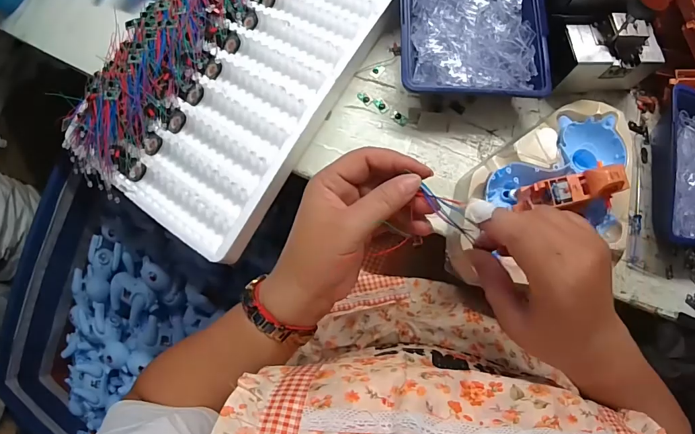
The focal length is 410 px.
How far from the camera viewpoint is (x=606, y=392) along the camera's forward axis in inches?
9.38

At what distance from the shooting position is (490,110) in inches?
15.67

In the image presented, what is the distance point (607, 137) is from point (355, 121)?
10.06 inches

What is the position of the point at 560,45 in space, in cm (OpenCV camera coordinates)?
(20.1, -15.8, 32.8)

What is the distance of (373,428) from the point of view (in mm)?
205

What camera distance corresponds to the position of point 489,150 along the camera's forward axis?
38.6 cm

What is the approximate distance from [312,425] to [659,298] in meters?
0.380

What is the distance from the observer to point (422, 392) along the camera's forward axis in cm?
22.7

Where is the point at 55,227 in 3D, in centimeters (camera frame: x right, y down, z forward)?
(-66.5, 4.8, 76.9)

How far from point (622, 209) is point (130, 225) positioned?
0.896 metres

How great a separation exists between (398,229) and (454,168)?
13.6 cm

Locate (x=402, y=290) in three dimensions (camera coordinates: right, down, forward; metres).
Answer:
(0.059, 0.081, 0.446)

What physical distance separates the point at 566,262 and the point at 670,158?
0.237 metres

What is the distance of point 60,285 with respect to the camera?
855 millimetres

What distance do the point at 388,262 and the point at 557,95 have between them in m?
0.268

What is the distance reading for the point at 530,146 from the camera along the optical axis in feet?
1.102

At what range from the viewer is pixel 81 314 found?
32.02 inches

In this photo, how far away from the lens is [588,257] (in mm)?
207
